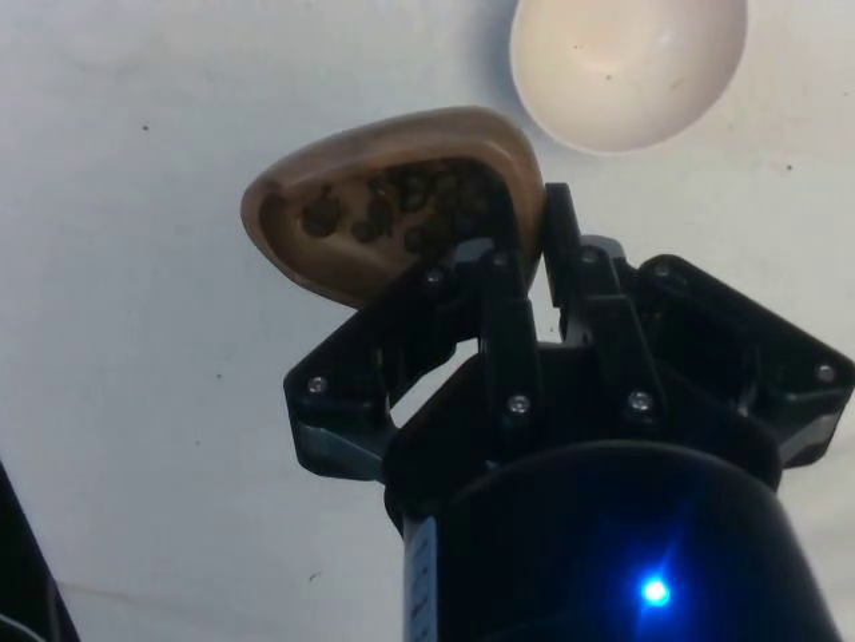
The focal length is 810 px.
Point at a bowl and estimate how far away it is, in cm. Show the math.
Location: (628, 68)
Edges: (513, 76), (732, 76)
Span in pixels = 732 − 513 = 219 px
Real span ≈ 11.4 cm
Depth = focal length × real span / span in pixels = 810 × 11.4 / 219 = 42.2 cm
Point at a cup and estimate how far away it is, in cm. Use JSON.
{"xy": [388, 202], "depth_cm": 21.1}
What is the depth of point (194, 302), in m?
0.562
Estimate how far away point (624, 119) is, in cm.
45.9
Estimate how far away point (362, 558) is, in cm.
69.8
